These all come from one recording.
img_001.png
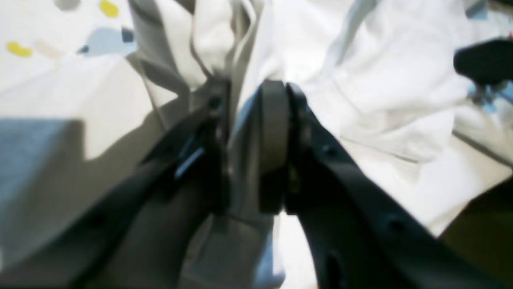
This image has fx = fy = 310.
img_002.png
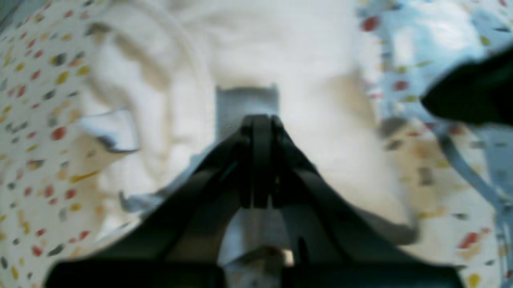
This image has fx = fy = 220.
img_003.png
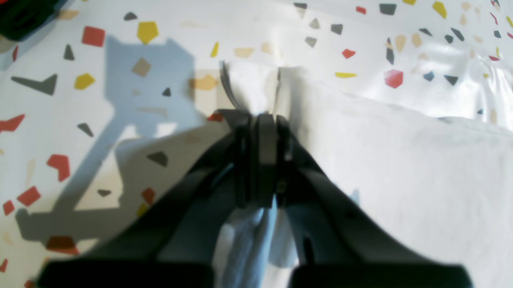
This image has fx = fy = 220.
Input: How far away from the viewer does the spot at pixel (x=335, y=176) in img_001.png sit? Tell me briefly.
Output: Estimated at 3.0 in.
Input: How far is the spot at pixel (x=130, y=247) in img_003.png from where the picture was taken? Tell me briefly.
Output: Roughly 2.0 in from the viewpoint.
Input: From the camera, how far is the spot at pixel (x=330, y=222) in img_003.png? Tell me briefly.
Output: Around 2.4 in.
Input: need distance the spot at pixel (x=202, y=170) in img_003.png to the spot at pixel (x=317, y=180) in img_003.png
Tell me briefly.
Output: Best guess: 1.6 in.
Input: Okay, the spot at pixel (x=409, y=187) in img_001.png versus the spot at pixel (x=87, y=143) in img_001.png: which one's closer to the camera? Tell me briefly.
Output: The spot at pixel (x=87, y=143) in img_001.png, it seems.
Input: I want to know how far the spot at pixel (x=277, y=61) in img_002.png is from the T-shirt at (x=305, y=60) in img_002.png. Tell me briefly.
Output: Looks like 0.9 in.
